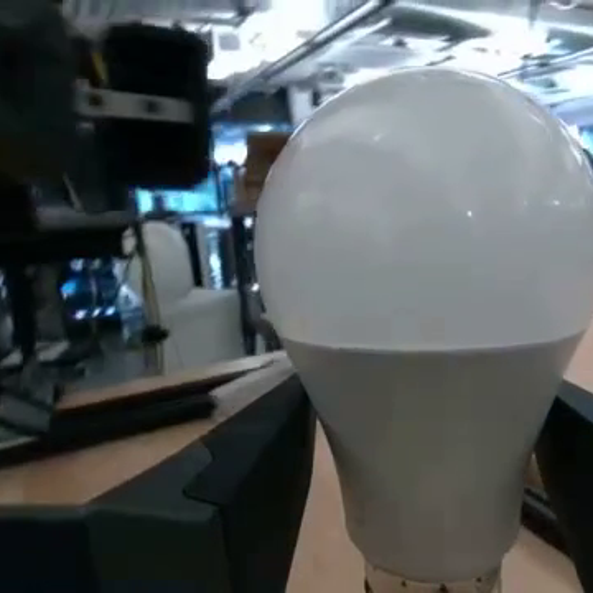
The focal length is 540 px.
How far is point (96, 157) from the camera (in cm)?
21.5
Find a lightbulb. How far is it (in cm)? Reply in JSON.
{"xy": [434, 247], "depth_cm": 6.8}
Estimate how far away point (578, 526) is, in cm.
8.4
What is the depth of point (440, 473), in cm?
8.1
